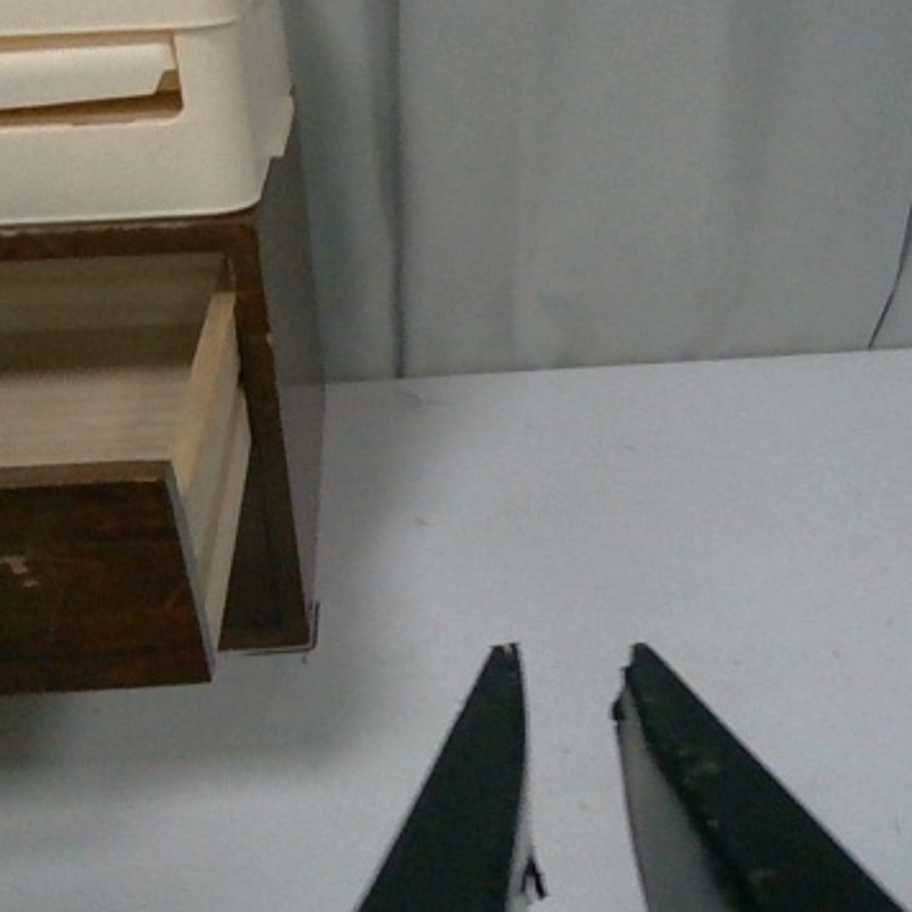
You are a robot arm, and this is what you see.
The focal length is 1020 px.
For the fingertips to be even with the drawer at 60,582, the arm must advance 151mm.
Measured against the claw, the drawer at 60,582 lies left.
